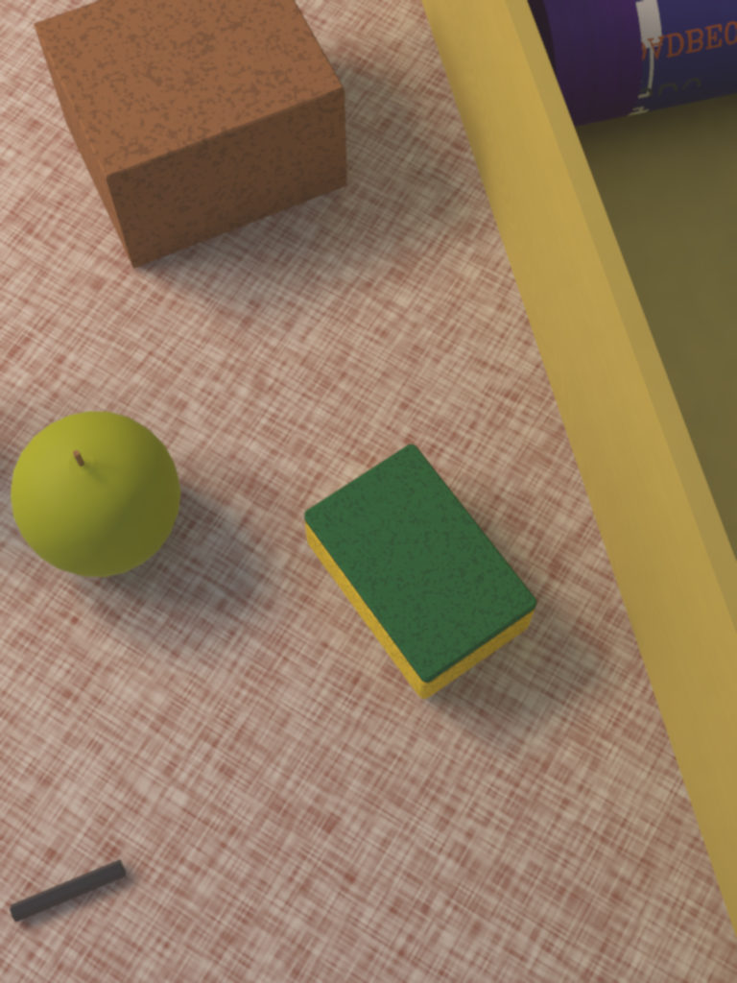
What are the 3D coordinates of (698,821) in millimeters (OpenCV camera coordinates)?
(130, 130, 530)

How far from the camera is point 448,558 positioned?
0.537 meters

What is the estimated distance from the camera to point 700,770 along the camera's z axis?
0.511 meters

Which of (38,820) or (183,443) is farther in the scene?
(183,443)

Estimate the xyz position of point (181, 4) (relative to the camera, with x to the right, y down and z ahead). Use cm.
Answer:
(-8.3, -21.6, 59.5)

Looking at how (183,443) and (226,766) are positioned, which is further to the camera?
(183,443)

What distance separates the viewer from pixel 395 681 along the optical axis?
0.553 metres

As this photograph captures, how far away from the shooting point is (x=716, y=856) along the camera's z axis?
1.693 feet

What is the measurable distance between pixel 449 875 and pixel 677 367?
24.6 cm

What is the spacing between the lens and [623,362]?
1.606ft

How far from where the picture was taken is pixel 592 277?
0.503 m

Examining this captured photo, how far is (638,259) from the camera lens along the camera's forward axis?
24.63 inches

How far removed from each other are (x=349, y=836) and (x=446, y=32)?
14.95 inches

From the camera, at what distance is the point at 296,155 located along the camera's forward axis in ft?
1.986

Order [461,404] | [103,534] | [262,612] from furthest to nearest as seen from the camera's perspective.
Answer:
[461,404] → [262,612] → [103,534]

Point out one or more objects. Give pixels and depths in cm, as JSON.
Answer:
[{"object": "box", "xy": [196, 113], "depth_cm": 57.3}]

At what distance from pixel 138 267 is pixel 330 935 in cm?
31.2

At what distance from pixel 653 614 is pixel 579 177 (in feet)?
0.560
